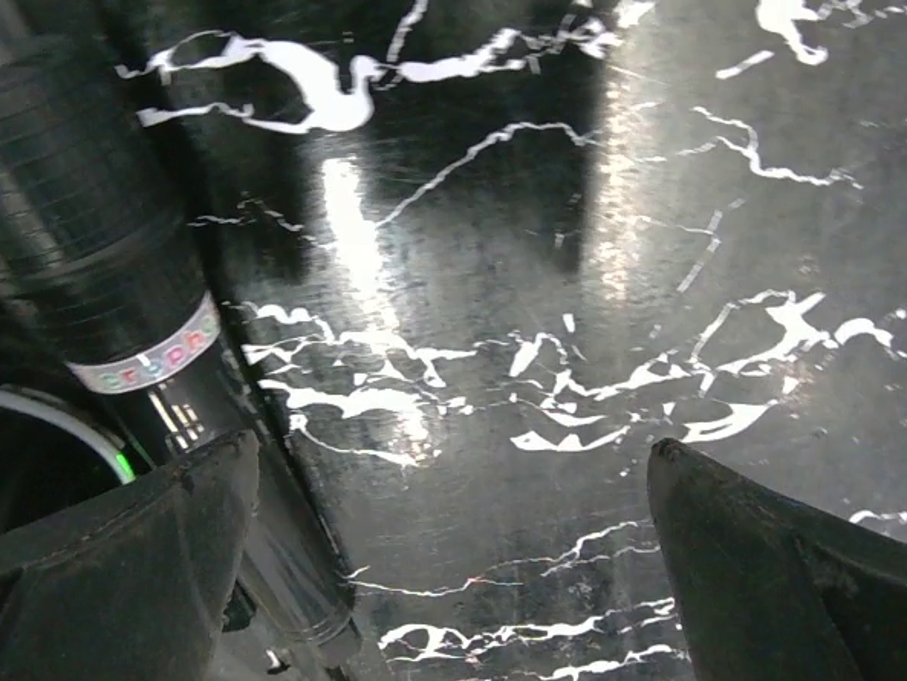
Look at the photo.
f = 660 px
Is the black microphone on the gripper's right or left side? Left.
What's the approach-axis offset to the black microphone from the fingertips? Roughly is fine. 3 centimeters.
